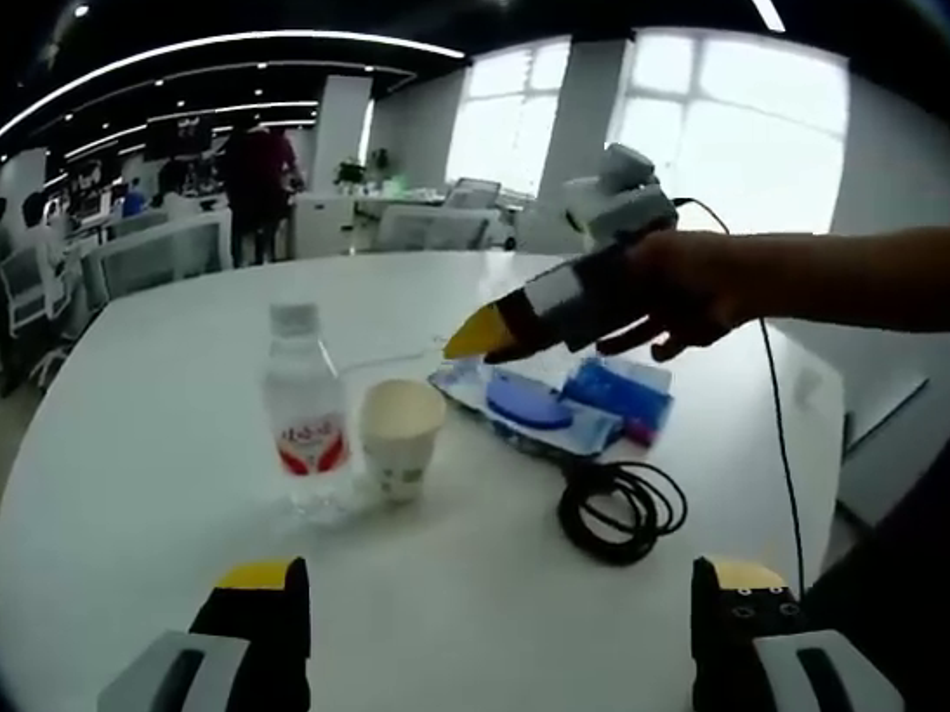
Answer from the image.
Compute the real length of the paper cup seen at 398,436. Tell me briefly. Roughly 9.2 centimeters at its longest.
Checking: how far is the small blue packet seen at 619,396 from my camera right now? Tell me briefly. Looks like 45.7 centimeters.
Now determine: the blue wipes pack seen at 523,408 or the paper cup seen at 398,436, which is farther from the camera? Answer in a sentence. The more distant is the blue wipes pack.
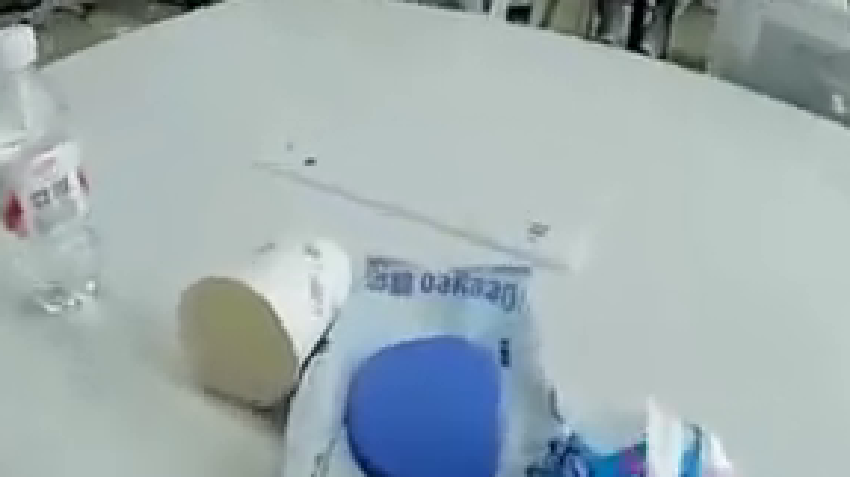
Checking: how far is the paper cup seen at 265,321 from my camera right now? Tell me briefly. Looks like 29.3 centimeters.
